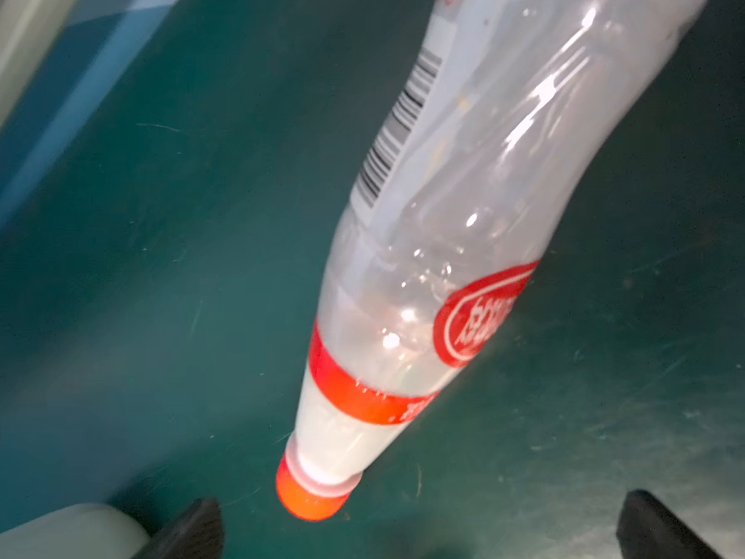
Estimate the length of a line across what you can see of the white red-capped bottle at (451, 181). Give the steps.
True size ≈ 5.0 cm
Edge pixels: (377, 134), (548, 242)
Size in the image = √((548 − 377)² + (242 − 134)²) = 202 px
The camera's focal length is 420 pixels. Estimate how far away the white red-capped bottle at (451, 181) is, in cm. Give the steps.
Distance = focal length × true size ÷ size in the image = 420 × 5.0 ÷ 202 = 10.4 cm
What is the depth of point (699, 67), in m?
0.116
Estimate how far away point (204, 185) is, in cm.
20.8
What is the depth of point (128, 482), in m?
0.257
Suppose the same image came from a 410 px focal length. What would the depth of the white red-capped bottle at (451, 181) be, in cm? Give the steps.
Distance = focal length × true size ÷ size in the image = 410 × 5.0 ÷ 202 = 10.1 cm
